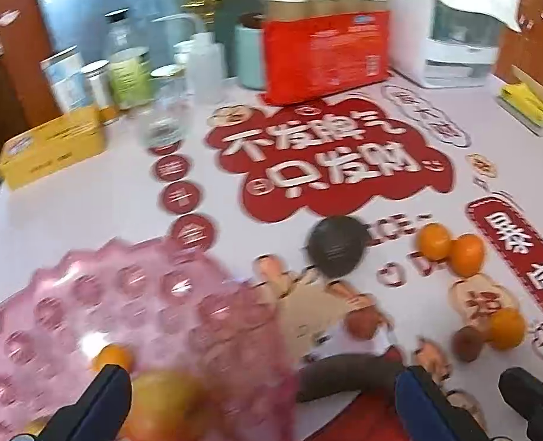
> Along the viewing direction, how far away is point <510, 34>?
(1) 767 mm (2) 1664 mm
(2) 1664 mm
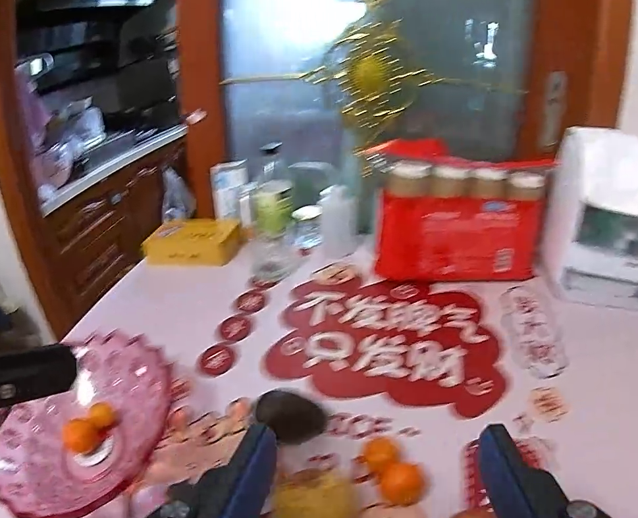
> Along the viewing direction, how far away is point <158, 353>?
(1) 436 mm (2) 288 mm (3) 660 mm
(1) 436 mm
